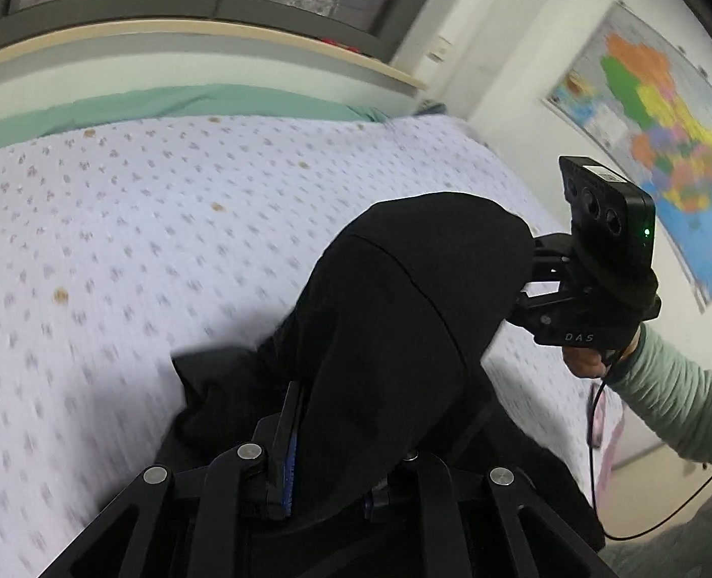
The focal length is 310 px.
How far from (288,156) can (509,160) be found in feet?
2.538

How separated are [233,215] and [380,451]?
0.395 meters

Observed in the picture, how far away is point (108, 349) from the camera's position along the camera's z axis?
8.84 inches

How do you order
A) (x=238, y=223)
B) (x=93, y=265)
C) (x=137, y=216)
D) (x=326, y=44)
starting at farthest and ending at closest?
(x=326, y=44), (x=238, y=223), (x=137, y=216), (x=93, y=265)

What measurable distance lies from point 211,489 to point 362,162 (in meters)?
0.661

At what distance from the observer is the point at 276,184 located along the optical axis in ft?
1.581

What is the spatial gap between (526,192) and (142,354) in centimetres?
93.9

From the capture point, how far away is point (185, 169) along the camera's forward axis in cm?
40.1

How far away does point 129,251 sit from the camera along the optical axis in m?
0.291

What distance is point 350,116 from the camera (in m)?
0.690

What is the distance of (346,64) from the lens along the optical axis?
646mm

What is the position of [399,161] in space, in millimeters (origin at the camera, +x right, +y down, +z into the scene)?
(107, -305, 696)

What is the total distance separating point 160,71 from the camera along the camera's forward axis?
39.3 cm

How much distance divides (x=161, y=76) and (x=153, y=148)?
194mm

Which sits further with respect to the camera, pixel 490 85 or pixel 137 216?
pixel 490 85

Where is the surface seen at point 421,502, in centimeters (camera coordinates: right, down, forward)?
(1.8, 5.3, 6.4)

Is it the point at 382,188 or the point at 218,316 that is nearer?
the point at 218,316

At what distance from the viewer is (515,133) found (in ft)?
2.805

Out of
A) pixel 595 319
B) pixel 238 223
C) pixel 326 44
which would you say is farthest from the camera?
pixel 326 44

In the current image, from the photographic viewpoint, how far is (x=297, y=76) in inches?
23.68

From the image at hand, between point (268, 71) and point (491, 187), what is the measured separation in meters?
0.597

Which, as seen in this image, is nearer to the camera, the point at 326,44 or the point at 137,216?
the point at 137,216

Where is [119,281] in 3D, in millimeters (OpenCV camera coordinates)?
(-253, -13, 265)
